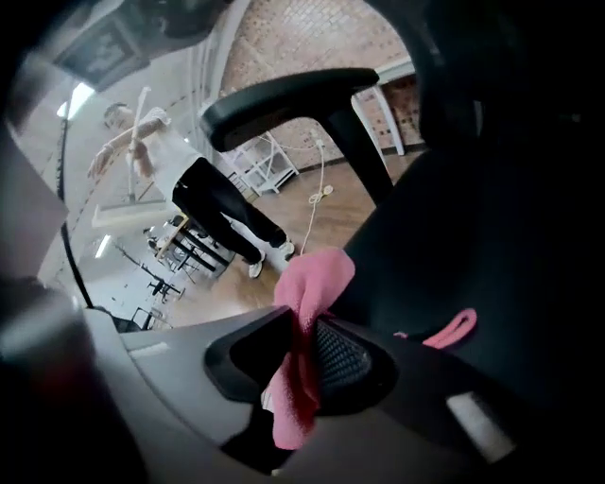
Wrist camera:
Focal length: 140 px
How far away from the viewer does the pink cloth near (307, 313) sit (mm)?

97 mm

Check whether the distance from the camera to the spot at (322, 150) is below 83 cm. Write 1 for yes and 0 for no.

0

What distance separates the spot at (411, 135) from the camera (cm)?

90 cm

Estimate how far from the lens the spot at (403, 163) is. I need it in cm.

100 cm

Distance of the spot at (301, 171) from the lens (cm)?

242 cm

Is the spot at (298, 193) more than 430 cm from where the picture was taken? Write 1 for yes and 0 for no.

0

